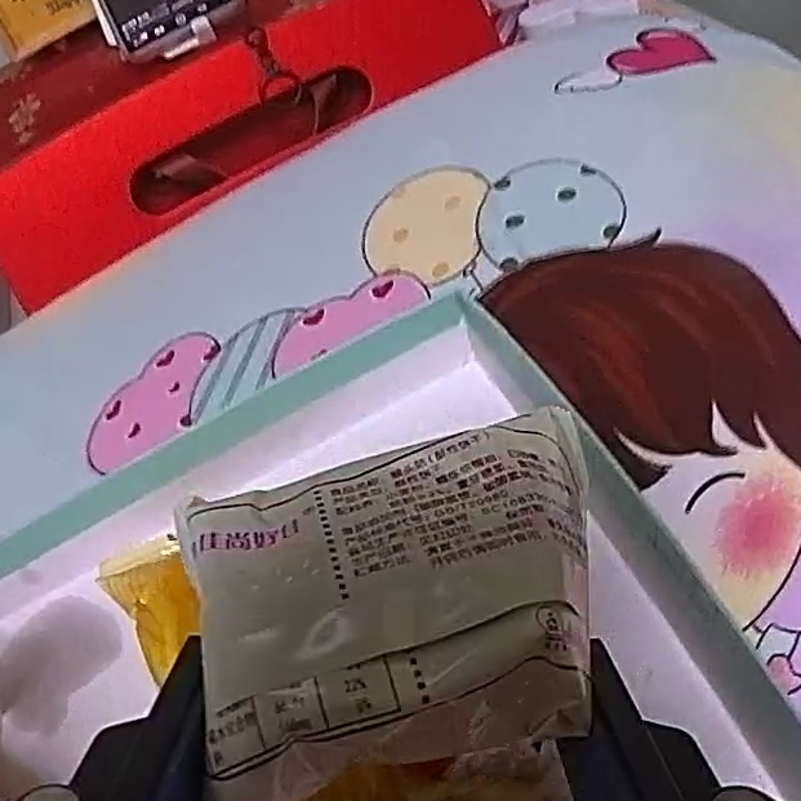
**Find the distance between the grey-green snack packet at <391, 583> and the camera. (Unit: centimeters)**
10.7 centimeters

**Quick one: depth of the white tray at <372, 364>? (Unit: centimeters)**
25.1 centimeters

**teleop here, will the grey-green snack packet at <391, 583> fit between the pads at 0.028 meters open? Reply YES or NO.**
NO

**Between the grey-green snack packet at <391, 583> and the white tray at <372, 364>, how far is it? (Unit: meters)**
0.151 meters

